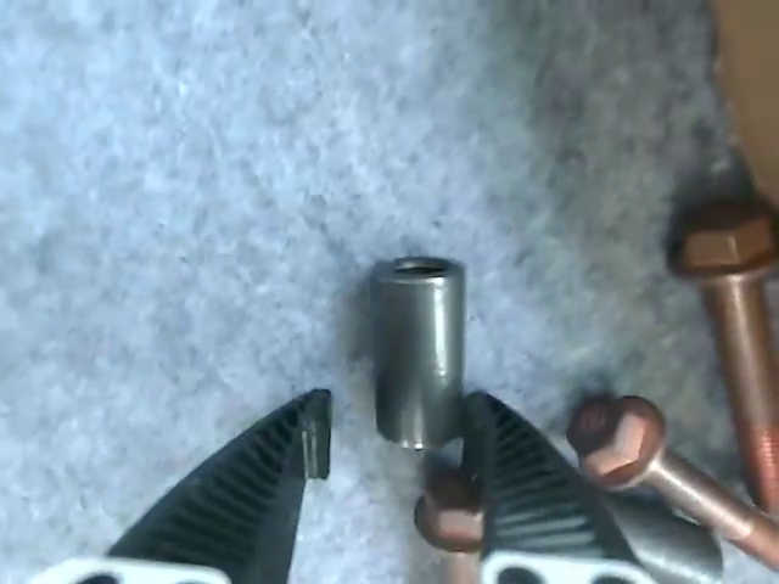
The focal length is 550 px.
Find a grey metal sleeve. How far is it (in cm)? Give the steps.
Location: (418, 347)
Edge pixels: (417, 257), (417, 448)
Span in the image = 448 - 257 = 191 px
Physical span ≈ 3.7 cm
Distance = focal length × physical span / span in the image = 550 × 3.7 / 191 = 10.7 cm
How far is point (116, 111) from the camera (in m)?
0.098
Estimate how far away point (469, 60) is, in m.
0.098
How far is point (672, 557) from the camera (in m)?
0.117
